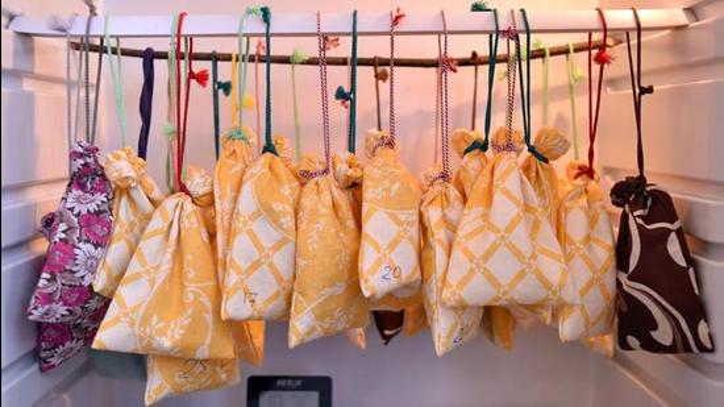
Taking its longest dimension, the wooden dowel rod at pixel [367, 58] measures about 44.7cm.
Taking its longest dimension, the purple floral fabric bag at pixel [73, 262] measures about 15.8cm.
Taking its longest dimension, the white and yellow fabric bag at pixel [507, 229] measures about 18.2cm.
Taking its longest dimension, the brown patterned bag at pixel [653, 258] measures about 24.5cm.
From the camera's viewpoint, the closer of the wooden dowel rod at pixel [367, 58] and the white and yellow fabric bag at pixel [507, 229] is the white and yellow fabric bag.
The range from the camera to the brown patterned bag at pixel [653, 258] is 64.9cm.
